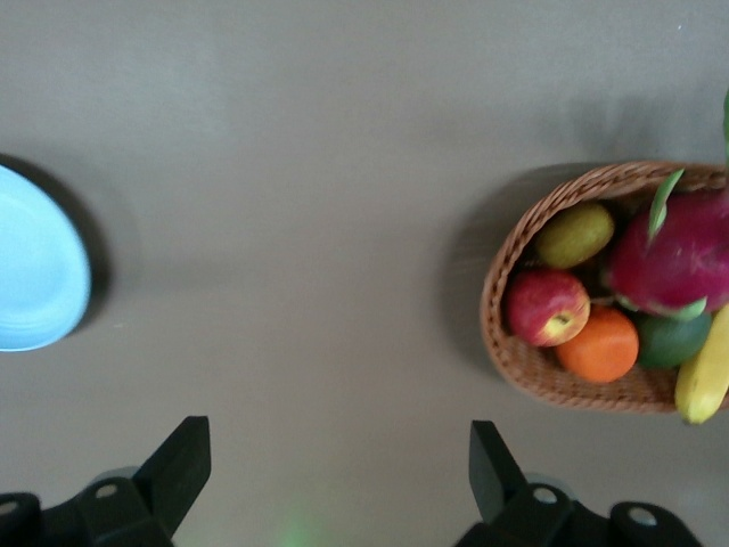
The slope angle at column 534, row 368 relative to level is 55 deg.
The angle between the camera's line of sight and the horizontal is 69 deg.
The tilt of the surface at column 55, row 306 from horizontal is 23 deg.
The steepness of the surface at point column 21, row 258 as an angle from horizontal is 3 deg.
